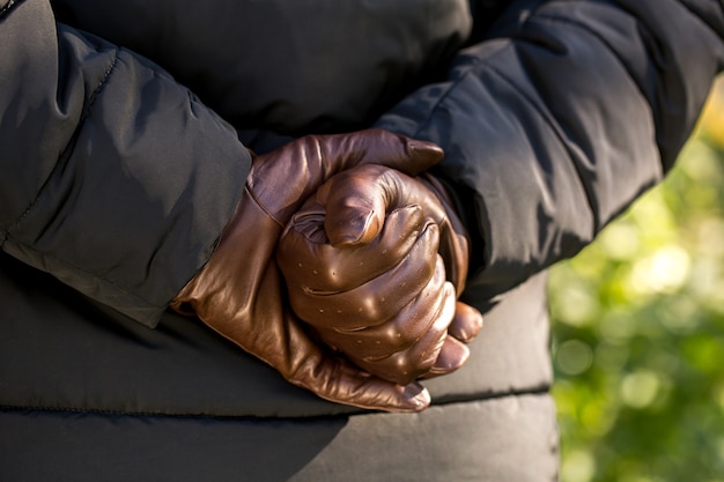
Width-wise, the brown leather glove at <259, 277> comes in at 125 mm.
